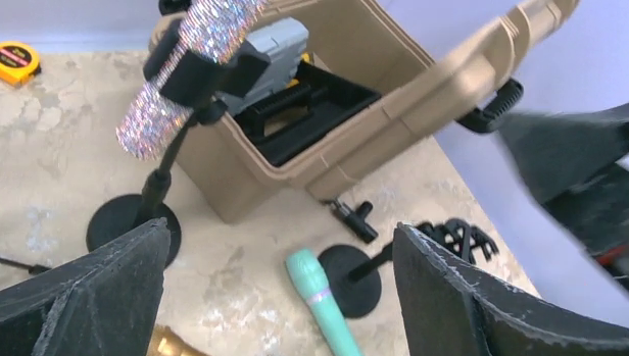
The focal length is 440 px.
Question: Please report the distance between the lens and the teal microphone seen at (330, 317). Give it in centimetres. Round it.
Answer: The distance from the camera to the teal microphone seen at (330, 317) comes out to 58 centimetres.

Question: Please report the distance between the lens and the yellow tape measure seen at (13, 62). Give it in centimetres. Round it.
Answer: The distance from the camera to the yellow tape measure seen at (13, 62) comes out to 56 centimetres.

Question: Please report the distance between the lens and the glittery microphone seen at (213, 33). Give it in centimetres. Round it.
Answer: The distance from the camera to the glittery microphone seen at (213, 33) comes out to 27 centimetres.

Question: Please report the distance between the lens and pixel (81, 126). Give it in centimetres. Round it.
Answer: The distance from the camera to pixel (81, 126) comes out to 58 centimetres.

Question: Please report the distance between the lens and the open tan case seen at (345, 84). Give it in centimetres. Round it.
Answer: The distance from the camera to the open tan case seen at (345, 84) comes out to 74 centimetres.

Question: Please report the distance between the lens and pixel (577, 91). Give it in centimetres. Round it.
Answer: The distance from the camera to pixel (577, 91) comes out to 76 centimetres.

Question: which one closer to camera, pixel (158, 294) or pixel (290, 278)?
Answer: In the comparison between pixel (158, 294) and pixel (290, 278), the closer to the camera is pixel (158, 294).

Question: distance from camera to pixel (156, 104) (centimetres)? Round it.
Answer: The camera sees pixel (156, 104) at a depth of 29 centimetres.

